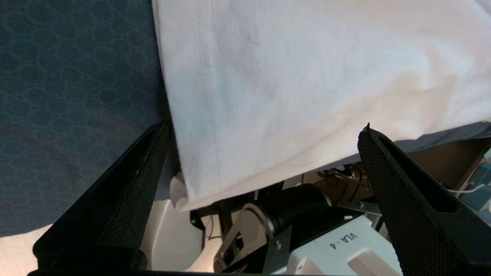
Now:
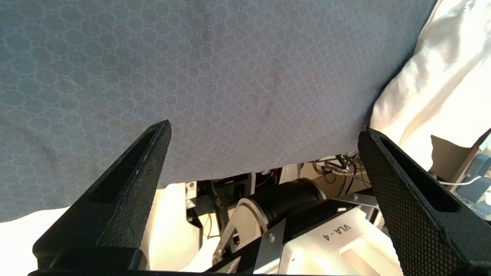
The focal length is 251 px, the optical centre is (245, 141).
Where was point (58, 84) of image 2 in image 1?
[86, 103]
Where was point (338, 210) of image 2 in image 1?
[344, 218]
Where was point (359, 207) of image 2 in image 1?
[365, 215]
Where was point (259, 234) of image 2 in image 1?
[265, 241]
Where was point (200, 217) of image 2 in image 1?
[202, 218]
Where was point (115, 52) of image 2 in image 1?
[143, 70]
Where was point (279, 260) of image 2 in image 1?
[286, 267]
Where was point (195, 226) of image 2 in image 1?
[198, 228]
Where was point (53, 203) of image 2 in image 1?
hidden
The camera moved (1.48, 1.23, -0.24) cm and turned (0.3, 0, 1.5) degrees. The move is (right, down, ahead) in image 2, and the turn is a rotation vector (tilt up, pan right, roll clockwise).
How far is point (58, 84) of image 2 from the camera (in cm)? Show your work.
In image 1: (86, 103)
Lens distortion: small
Without the rotation = (86, 103) rotated by (-0.3, 0, -1.5) degrees = (85, 109)
Disparity in x = 85 - 58 = 27 px
Pixels from centre = 85 - 245 = -160 px
Depth = (focal length * move right - pixels from centre * move ahead) / disparity = (251 * 1.48 - (-160) * (-0.24)) / 27 = (371.48 - 38.4) / 27 = 333.08 / 27 = 12.3 cm
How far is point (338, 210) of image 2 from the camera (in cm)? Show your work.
In image 1: (344, 218)
Lens distortion: small
Without the rotation = (344, 218) rotated by (-0.3, 0, -1.5) degrees = (346, 217)
Disparity in x = 346 - 338 = 8 px, too small to triangulate
Estimated depth ~ 46.6 cm
